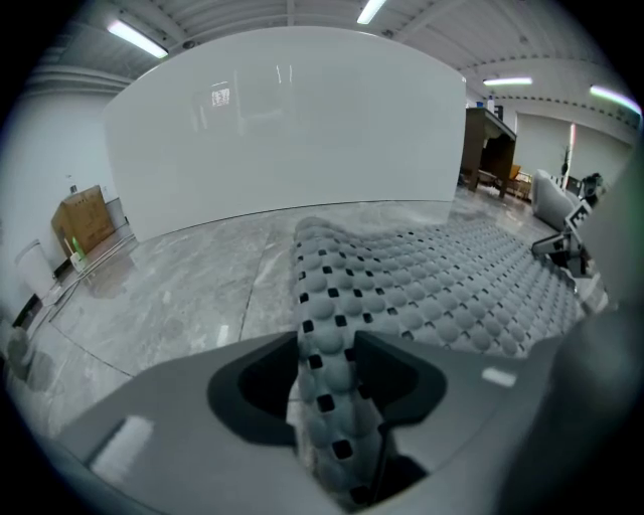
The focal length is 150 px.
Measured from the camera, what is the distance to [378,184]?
17.80 inches

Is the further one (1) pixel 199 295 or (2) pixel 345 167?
(2) pixel 345 167

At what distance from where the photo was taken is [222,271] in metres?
0.211

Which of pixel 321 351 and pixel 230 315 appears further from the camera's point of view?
pixel 230 315

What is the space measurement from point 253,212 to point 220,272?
0.276 metres

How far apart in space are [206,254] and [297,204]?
284 mm

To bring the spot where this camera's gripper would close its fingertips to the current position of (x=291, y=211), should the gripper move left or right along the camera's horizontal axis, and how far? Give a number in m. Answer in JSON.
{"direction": "left", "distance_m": 0.109}

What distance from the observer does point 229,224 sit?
374 mm

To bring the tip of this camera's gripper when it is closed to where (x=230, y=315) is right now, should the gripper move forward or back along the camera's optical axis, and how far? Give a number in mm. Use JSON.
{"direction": "forward", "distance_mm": 38}

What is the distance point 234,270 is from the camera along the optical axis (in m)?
0.213

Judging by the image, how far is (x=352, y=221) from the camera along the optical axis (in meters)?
0.334

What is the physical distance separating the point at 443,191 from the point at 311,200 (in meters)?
0.535

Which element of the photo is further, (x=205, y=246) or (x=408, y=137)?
(x=408, y=137)

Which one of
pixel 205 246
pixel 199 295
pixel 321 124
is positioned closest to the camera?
pixel 199 295

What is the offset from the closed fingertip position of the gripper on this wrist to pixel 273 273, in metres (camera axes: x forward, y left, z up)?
(0.094, 0.082, 0.030)

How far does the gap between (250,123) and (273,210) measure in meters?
0.254

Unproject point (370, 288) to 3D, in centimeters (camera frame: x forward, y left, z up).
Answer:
(11.6, -3.5, -2.5)

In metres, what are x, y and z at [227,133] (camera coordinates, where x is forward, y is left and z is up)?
(0.293, 0.260, 0.325)

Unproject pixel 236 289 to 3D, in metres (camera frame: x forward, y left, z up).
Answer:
(0.180, 0.118, -0.044)

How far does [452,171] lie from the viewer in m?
0.462

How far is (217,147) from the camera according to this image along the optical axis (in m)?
0.306

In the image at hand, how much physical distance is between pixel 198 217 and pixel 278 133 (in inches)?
13.95

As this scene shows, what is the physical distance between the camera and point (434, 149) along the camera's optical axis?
1.327 feet

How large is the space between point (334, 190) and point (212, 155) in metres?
0.367

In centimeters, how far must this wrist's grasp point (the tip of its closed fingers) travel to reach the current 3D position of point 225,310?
13.3

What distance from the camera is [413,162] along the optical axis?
0.424 metres

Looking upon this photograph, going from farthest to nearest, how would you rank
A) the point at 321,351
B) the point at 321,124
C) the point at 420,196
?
the point at 420,196, the point at 321,124, the point at 321,351
